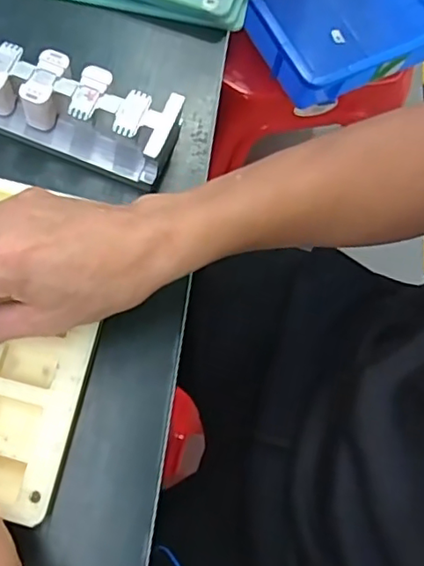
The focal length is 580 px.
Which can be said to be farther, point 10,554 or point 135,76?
point 135,76

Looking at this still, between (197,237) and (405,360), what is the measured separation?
0.163 meters

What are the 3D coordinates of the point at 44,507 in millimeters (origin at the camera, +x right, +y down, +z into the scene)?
(-94, 124, 320)

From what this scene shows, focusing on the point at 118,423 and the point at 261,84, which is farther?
the point at 261,84

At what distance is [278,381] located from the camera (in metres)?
0.531

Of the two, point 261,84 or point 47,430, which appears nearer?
point 47,430

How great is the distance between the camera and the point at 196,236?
32.2cm

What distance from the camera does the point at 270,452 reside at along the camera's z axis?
1.443ft

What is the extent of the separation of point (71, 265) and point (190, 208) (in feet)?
0.250

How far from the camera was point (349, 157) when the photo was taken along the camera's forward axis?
35.0 cm

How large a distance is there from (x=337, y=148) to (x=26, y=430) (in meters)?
0.246

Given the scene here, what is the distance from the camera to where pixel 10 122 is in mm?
405

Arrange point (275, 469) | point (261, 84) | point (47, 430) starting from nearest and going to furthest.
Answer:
point (47, 430) < point (275, 469) < point (261, 84)

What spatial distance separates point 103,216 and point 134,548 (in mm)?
194

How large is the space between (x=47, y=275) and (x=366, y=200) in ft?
0.622

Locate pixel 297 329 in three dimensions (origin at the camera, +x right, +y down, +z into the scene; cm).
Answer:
(7.3, 4.1, 54.1)

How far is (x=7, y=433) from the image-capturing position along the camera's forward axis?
329 mm

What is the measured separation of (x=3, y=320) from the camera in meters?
0.313

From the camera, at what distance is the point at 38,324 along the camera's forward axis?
12.40 inches

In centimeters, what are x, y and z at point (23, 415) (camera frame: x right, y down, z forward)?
(-11.2, 7.7, 33.4)

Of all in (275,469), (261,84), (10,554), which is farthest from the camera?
(261,84)

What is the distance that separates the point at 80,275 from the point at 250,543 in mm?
242

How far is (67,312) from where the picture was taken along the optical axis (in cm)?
30.9
